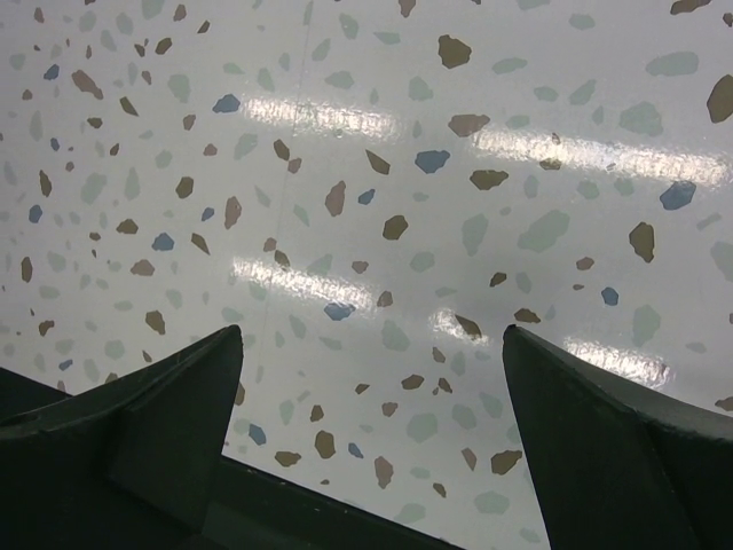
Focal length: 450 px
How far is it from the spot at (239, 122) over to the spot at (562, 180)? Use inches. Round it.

around 8 inches

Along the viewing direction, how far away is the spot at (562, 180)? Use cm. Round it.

around 23 centimeters

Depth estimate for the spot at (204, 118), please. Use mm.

around 285 millimeters

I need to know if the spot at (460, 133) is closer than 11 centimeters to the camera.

nope

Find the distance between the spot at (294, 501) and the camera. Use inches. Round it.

around 12 inches

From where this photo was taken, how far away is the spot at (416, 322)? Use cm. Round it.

around 26 centimeters

